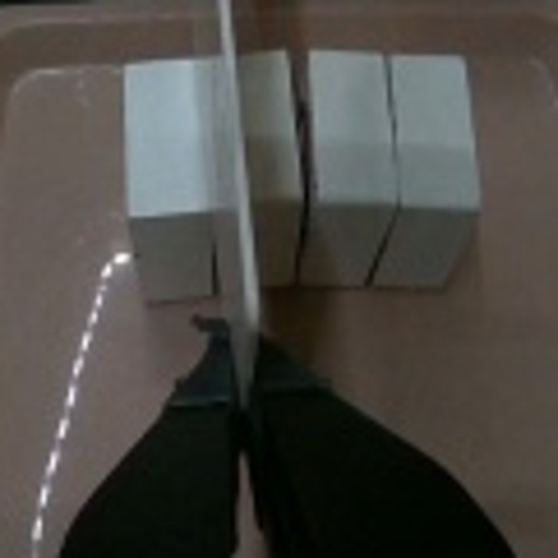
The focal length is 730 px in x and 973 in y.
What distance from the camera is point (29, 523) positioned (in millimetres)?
184

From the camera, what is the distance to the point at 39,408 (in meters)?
0.19

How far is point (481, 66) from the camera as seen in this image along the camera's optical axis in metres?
0.23

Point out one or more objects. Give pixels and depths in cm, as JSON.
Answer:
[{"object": "sushi roll", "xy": [375, 154], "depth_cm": 17.9}]

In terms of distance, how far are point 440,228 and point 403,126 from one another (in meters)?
0.02

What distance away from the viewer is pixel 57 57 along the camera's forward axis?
22.3cm

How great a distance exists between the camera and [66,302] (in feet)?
0.66

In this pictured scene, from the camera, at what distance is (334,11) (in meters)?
0.23

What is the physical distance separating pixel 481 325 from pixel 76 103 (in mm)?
131

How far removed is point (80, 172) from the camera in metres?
0.21

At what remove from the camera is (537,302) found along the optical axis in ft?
0.70

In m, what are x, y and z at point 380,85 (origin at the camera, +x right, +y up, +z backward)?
(0.025, 0.036, -0.184)

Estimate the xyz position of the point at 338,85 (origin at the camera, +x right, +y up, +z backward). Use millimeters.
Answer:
(15, 36, -183)

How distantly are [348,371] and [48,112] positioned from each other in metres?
0.11

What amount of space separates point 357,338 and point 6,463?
99 millimetres

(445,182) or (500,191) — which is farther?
(500,191)
